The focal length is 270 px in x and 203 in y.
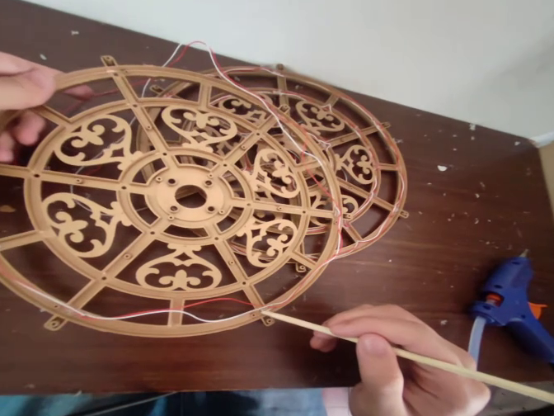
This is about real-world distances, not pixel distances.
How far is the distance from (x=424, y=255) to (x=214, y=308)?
0.221 meters

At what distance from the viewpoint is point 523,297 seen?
0.884 feet

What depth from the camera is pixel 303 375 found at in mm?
238

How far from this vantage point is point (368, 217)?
0.939 feet

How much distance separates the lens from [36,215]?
156 mm

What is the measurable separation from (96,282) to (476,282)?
353 mm

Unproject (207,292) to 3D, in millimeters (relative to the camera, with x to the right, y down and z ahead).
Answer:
(-51, 81, 176)

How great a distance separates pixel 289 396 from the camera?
0.289 m

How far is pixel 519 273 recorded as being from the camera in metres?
0.287

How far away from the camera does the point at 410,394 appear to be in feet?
0.446

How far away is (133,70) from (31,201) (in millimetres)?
148

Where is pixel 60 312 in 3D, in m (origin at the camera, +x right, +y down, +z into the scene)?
(-0.134, 0.085, 0.139)

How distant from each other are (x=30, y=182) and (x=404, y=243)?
0.314 meters

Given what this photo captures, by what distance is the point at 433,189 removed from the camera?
327 millimetres

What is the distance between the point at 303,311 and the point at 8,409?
1.127ft

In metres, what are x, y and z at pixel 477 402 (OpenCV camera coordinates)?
(0.104, 0.134, 0.125)

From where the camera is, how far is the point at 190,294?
0.558 feet
